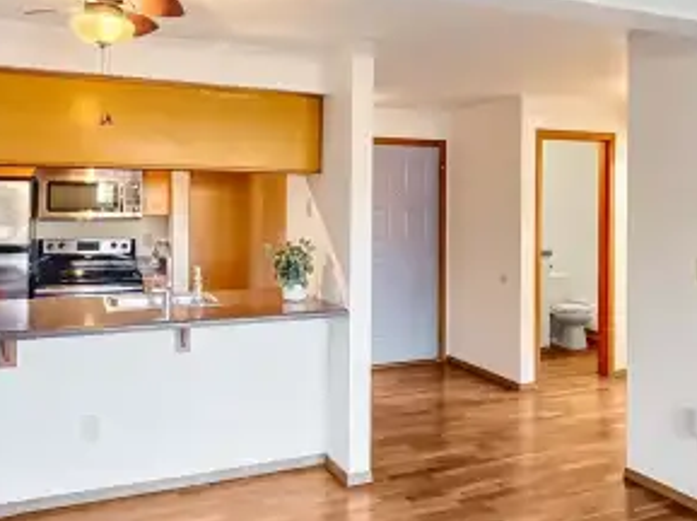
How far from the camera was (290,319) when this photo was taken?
12.6 feet

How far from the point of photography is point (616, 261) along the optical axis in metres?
6.03

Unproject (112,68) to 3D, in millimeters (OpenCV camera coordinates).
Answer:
(-1144, -935, 3498)

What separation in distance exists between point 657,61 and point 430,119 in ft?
9.55

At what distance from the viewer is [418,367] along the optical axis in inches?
247

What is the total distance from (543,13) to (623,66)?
214 cm

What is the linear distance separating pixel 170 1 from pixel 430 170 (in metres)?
4.11

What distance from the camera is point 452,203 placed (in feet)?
20.7

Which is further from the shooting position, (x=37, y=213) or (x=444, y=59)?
(x=37, y=213)

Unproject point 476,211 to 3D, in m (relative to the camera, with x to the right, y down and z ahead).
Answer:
(1.06, -0.42, 6.02)

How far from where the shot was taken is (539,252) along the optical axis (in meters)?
5.65

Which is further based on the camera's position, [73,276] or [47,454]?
[73,276]

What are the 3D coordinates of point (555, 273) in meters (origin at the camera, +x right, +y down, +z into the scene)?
(2.02, 0.12, 7.07)

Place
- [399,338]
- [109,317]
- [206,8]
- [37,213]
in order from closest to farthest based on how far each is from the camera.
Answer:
[206,8]
[109,317]
[37,213]
[399,338]

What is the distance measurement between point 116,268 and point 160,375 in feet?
6.26

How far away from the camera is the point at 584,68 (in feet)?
14.5

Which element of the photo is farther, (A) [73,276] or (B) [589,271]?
(B) [589,271]

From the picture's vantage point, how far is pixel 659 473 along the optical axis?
3625 mm

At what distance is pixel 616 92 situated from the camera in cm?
531

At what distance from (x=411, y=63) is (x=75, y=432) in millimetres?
2633

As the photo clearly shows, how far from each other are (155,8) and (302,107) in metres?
1.52

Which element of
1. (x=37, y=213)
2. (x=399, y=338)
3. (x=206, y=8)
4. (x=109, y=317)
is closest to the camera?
(x=206, y=8)

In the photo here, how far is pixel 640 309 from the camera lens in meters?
3.67
